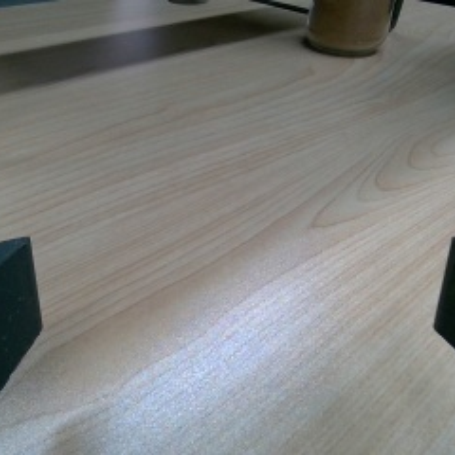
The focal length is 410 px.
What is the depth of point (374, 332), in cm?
17.6
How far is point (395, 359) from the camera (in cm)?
16.6
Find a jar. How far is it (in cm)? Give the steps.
Pixel: (347, 25)
Endpoints: (308, 28), (393, 28)
Size in the image = 393 - 308 = 85 px
Actual size ≈ 9.4 cm
Depth = focal length * actual size / size in the image = 410 * 9.4 / 85 = 45.3 cm
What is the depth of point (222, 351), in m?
0.167
